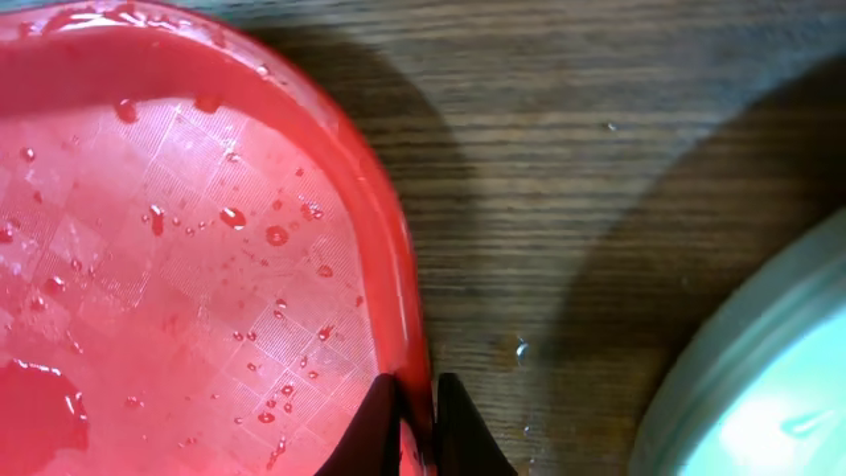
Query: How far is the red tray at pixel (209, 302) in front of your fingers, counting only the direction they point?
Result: 1.2 centimetres
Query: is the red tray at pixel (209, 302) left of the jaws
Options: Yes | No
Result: Yes
